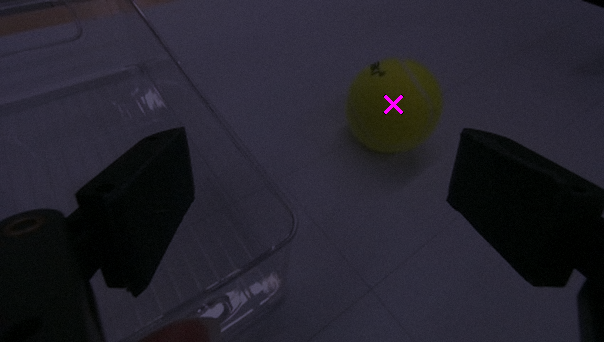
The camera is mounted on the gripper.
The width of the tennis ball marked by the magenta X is six centimetres.
